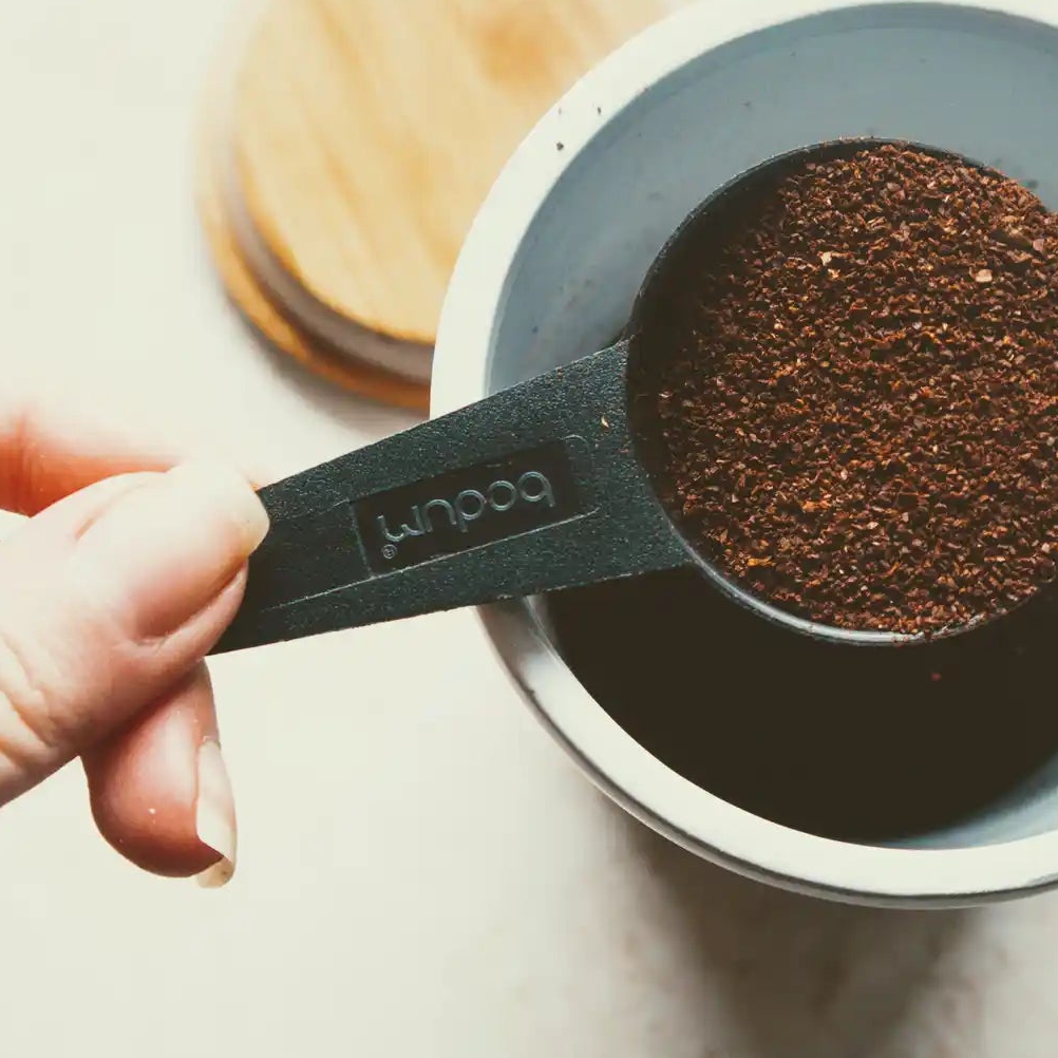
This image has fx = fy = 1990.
### From where this photo was taken, how far away is the spot at pixel x=903, y=721? Use inches.
8 inches

### Which is the more distant of the spot at pixel x=435, y=656 and the black measuring scoop?
The spot at pixel x=435, y=656

### How far does the spot at pixel x=391, y=687 lie from the point of view of this shot? Use inches.
10 inches

### How far into the scene is the spot at pixel x=41, y=52, counting from the camera? Use inches.
10 inches

